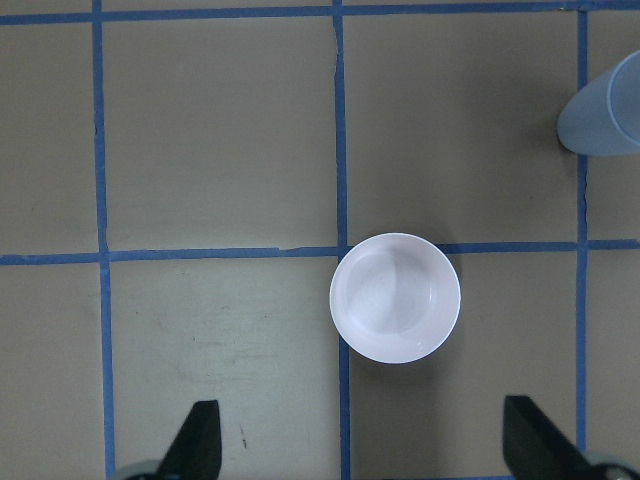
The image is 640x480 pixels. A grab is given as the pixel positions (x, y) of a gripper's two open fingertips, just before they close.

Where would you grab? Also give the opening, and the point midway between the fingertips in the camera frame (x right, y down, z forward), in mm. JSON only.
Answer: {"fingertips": [[407, 316], [407, 374]], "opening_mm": 56, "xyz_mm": [82, 101, 452]}

